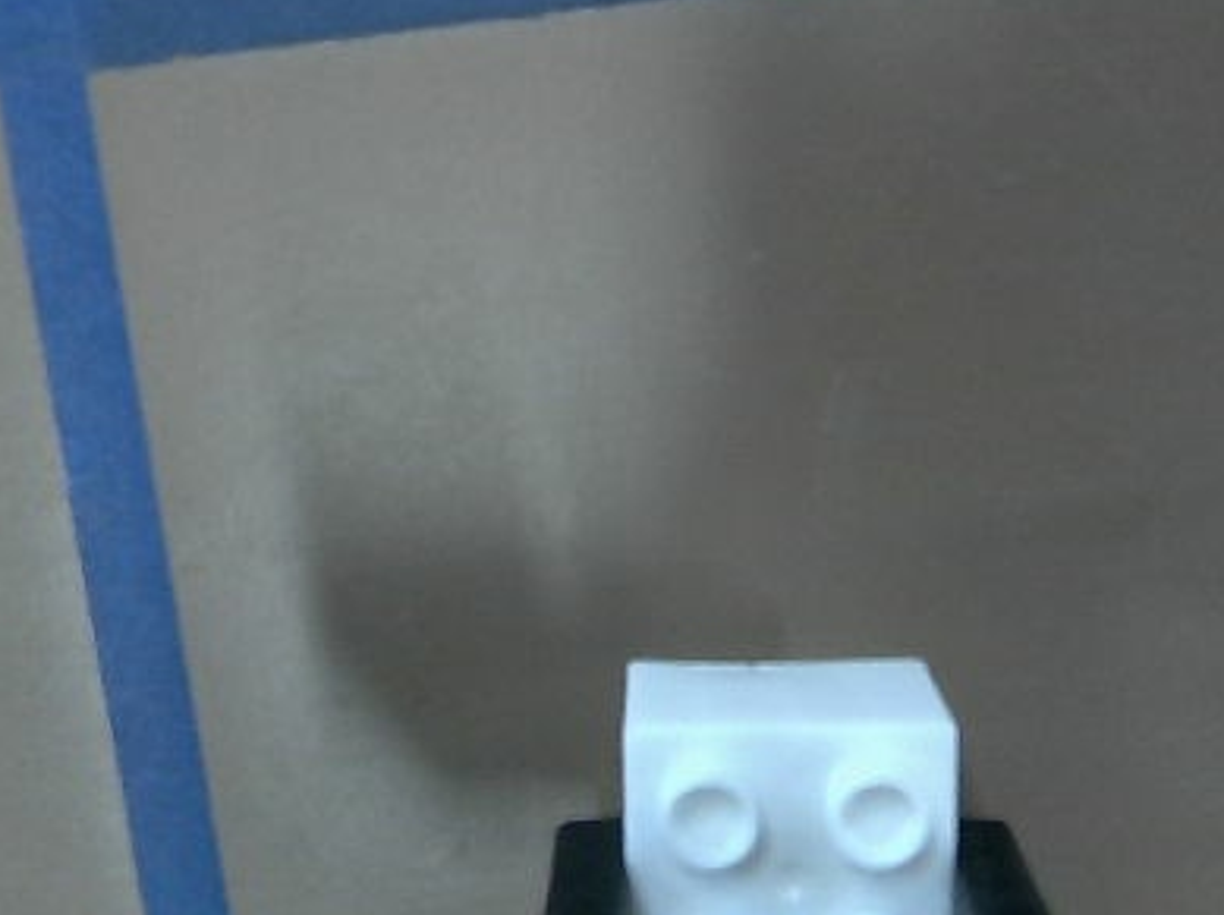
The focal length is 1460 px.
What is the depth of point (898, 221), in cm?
16.2
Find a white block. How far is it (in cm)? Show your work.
Position in the image: (791, 787)
Endpoints: (627, 847), (951, 847)
Size in the image = 951 - 627 = 324 px
Actual size ≈ 3.2 cm
Distance from the camera = focal length · actual size / size in the image = 1460 · 3.2 / 324 = 14.4 cm
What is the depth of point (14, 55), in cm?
16.0
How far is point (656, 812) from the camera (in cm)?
14.3
